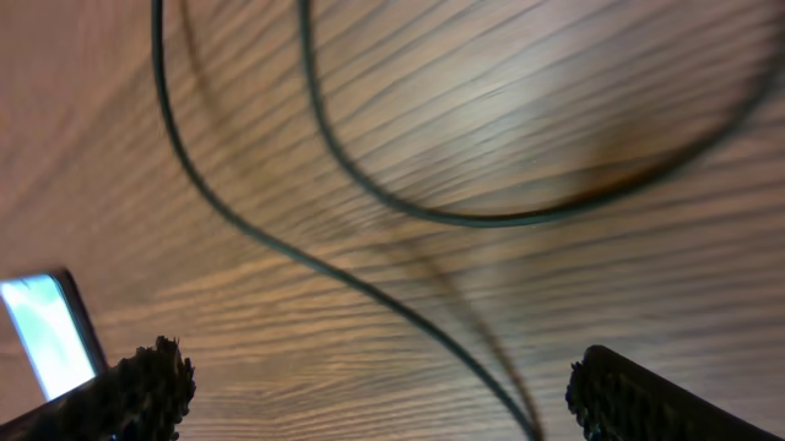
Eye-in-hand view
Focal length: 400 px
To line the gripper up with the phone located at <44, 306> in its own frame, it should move 0.24 metres to the left and 0.10 metres down.
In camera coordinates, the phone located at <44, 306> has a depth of 0.27 metres.
